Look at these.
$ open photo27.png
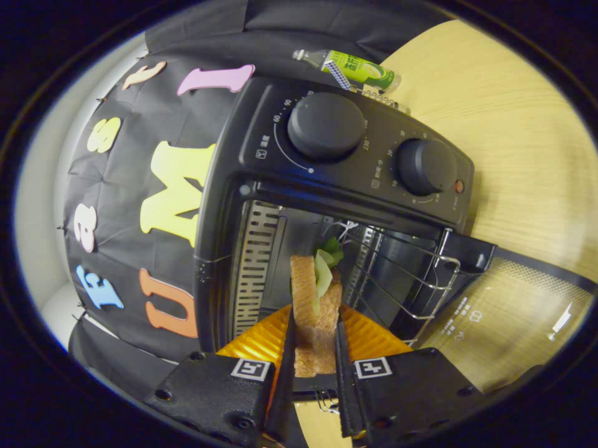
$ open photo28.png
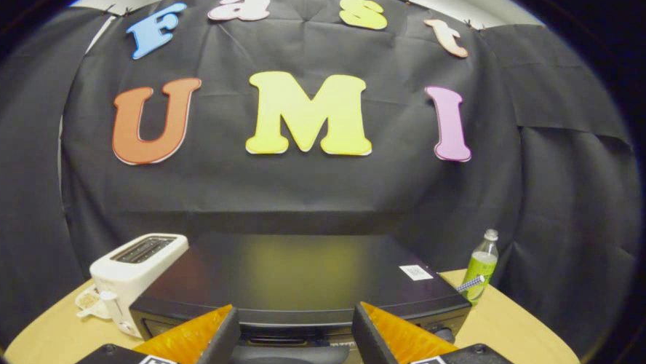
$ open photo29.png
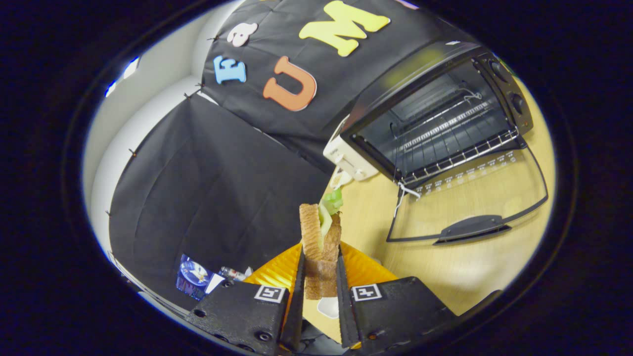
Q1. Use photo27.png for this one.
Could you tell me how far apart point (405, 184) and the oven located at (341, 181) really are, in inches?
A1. 1.4 inches

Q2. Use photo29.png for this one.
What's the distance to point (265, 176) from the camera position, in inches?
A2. 34.4 inches

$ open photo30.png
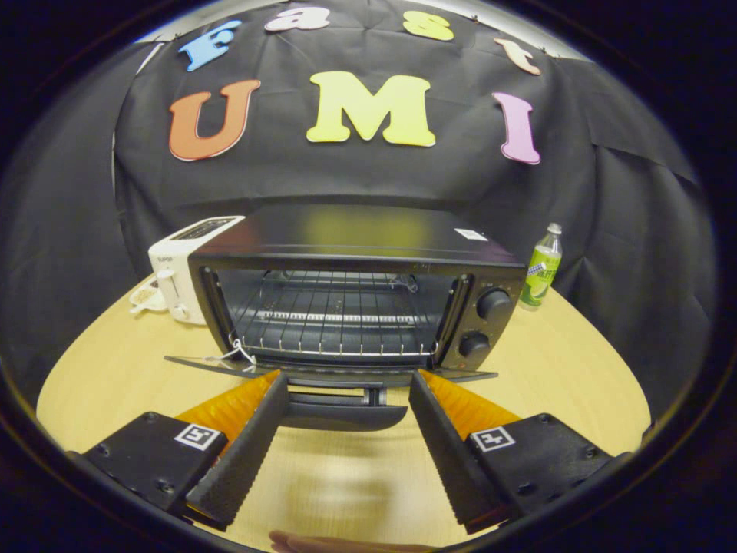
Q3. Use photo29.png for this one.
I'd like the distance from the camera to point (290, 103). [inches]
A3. 29.7 inches

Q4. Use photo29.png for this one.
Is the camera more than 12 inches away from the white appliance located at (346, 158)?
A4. Yes

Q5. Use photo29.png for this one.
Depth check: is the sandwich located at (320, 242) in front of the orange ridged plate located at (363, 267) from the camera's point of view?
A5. No

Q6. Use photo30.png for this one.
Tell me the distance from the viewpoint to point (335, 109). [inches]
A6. 21.2 inches

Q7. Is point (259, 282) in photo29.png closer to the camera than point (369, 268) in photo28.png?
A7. Yes

